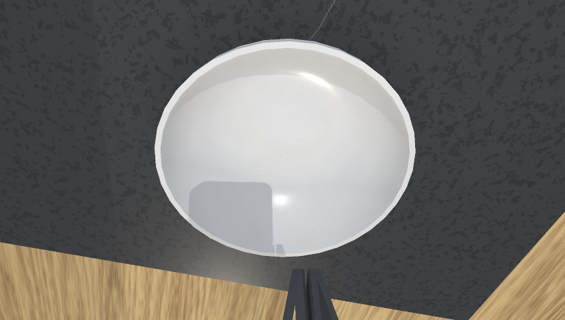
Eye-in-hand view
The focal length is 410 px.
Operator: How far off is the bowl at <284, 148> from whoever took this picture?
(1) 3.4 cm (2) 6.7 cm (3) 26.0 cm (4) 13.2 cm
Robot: 3
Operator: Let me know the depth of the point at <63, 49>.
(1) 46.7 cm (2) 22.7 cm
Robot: 2
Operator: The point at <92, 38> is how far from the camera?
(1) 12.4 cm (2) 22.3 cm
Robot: 2
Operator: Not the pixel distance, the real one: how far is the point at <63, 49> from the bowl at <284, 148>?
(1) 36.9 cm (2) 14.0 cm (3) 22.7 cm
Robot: 2
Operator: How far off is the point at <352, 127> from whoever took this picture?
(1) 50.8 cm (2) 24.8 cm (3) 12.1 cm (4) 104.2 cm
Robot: 2
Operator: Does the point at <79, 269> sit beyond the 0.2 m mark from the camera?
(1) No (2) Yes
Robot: 2
